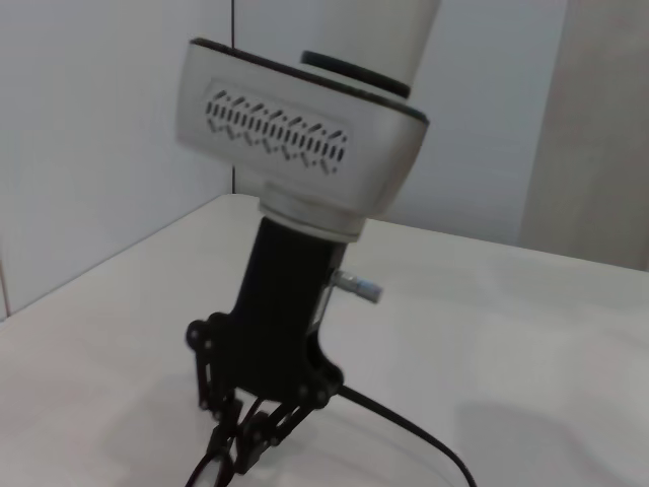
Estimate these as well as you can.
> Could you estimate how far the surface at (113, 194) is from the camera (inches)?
About 23.6 in.
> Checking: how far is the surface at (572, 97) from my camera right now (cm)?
About 105.1 cm.
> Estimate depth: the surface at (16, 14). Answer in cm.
About 46.1 cm.
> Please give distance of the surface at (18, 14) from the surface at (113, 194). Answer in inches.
About 7.3 in.
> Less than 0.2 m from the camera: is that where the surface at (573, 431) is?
No.
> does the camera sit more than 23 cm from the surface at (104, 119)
Yes.
